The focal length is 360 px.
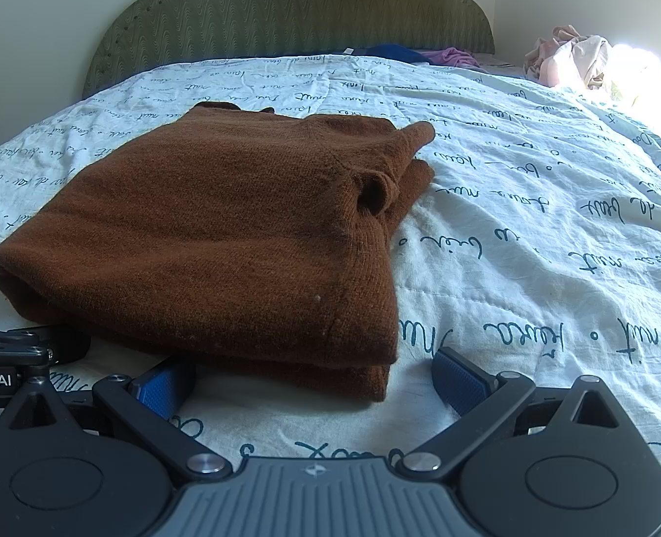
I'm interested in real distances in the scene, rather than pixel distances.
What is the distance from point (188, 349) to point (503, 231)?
173 millimetres

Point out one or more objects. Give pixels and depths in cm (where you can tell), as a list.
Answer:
- bed sheet [540,244]
- brown sweater [221,234]: 15.7 cm
- green headboard [296,4]: 108.3 cm

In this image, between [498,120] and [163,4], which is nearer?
[498,120]

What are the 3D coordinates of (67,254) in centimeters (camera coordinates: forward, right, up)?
(13.4, -11.6, 0.6)

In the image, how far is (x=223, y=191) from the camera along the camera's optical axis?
17.6 cm

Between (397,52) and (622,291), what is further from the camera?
(397,52)

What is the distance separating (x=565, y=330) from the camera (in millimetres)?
146

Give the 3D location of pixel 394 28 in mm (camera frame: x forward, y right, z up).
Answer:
(1381, 301, 1074)

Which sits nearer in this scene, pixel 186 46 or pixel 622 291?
pixel 622 291

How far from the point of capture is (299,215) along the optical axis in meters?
0.164

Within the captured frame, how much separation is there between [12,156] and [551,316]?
597 mm

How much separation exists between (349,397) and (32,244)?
0.157 metres

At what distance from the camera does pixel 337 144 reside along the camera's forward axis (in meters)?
0.219

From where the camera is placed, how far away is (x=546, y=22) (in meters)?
1.498

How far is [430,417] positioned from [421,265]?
8.6 centimetres

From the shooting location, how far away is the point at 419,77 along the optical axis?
55.8 cm

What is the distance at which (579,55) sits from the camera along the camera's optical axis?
70.1 centimetres

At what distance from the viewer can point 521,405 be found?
73mm
